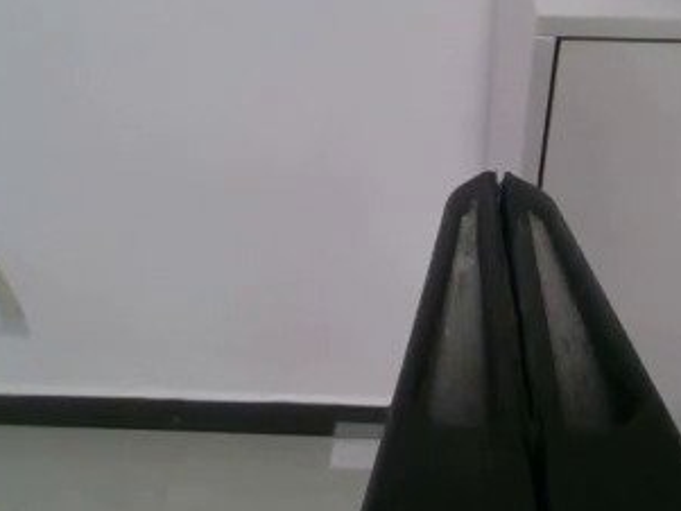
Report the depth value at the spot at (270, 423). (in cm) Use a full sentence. Relative to the camera, the spot at (270, 423) sits at a depth of 97.0 cm.
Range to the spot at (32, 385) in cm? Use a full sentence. The depth of the spot at (32, 385) is 97.7 cm.
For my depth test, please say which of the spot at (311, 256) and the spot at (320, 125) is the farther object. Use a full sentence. Between the spot at (311, 256) and the spot at (320, 125), the more distant from the lens is the spot at (311, 256).
